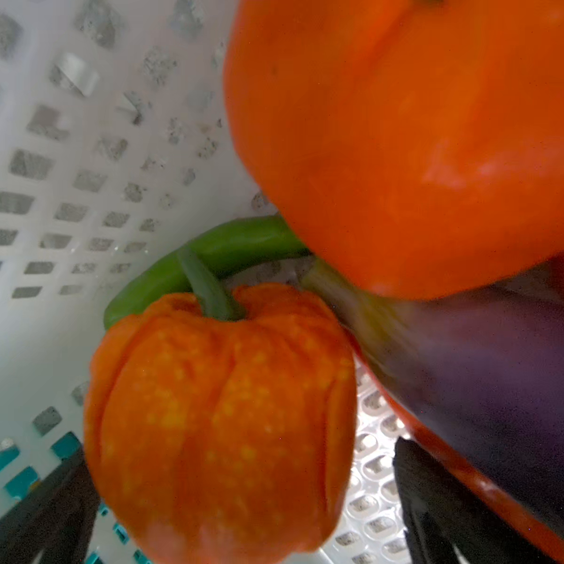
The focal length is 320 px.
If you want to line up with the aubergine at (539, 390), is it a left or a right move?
Right
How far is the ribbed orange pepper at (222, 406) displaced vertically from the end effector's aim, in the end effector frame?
Up: 4.2 centimetres
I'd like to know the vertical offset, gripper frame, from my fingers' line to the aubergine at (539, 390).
Up: 4.3 centimetres
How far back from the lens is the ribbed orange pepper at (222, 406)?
5.8 centimetres
